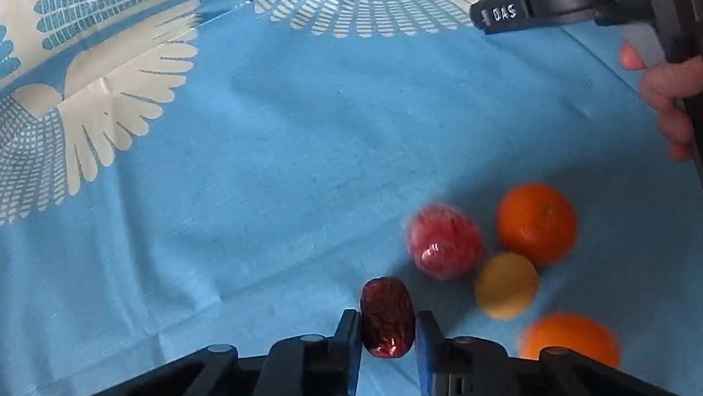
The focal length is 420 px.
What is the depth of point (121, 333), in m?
0.166
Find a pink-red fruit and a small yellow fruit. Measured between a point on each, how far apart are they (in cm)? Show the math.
Pink-red fruit: at (444, 241), depth: about 16.6 cm
Small yellow fruit: at (506, 285), depth: about 16.4 cm
Offset across the image: about 3.1 cm
Depth offset = 16.6 - 16.4 = 0.2 cm
Distance = sqrt(offset across the image^2 + depth offset^2) = sqrt(3.1^2 + 0.2^2) = 3.1 cm
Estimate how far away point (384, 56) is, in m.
0.255
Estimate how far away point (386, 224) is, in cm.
19.5
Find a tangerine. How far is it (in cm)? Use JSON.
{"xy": [536, 224], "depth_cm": 16.9}
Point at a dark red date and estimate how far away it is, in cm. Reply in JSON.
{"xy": [386, 318], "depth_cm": 13.9}
